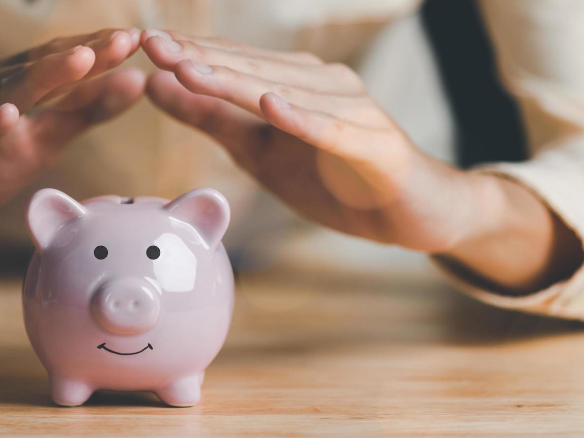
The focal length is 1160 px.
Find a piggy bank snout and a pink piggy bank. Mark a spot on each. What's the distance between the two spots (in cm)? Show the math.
Piggy bank snout: pixel (126, 305), depth ~ 46.8 cm
Pink piggy bank: pixel (128, 292), depth ~ 46.9 cm
Offset across the image ~ 0.5 cm
Depth offset = 46.9 - 46.8 = 0.1 cm
Total distance = sqrt(offset across the image**2 + depth offset**2) = sqrt(0.5**2 + 0.1**2) = 0.5 cm
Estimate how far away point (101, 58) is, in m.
0.517
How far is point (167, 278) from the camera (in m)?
0.479
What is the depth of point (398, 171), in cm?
55.1
